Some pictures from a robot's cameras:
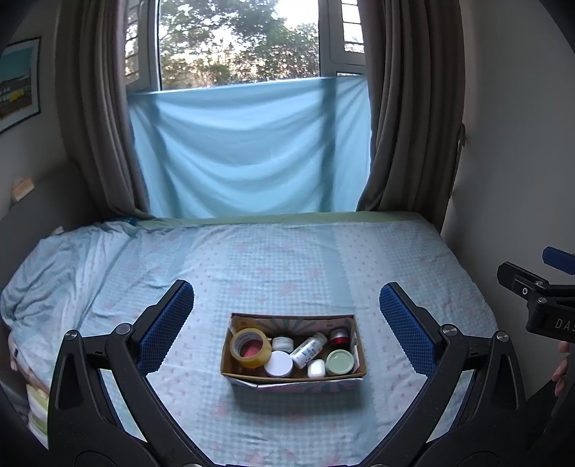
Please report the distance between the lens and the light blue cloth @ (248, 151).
1.048 m
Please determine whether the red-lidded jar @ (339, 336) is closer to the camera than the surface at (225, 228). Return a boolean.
true
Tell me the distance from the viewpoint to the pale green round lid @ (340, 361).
0.434 m
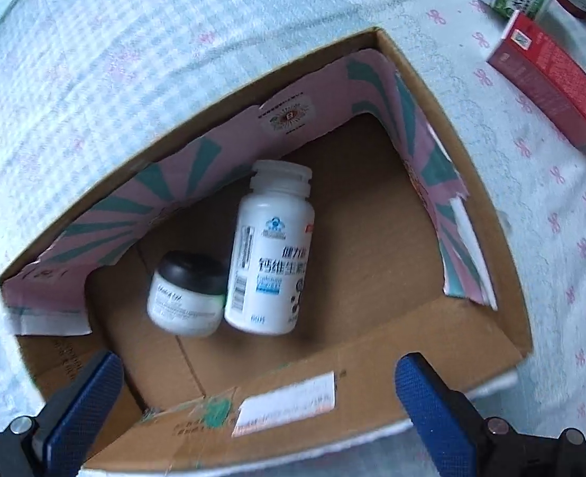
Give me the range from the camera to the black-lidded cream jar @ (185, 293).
0.192 m
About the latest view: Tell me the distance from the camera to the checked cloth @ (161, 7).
0.231 m
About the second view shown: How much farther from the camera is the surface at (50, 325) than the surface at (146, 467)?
0.049 m
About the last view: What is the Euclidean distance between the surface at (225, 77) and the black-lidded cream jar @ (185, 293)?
0.165 m
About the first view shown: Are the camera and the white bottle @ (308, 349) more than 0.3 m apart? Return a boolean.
true
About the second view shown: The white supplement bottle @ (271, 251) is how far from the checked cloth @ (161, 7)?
0.255 m
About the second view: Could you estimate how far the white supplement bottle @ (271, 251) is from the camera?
0.184 m
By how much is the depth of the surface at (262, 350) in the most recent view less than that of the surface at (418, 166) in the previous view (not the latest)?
0.651 m
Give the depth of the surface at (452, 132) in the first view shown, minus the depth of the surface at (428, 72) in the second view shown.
0.536 m
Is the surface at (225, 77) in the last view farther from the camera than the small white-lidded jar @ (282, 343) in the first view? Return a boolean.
false
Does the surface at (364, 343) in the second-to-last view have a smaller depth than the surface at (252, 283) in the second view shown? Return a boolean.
false
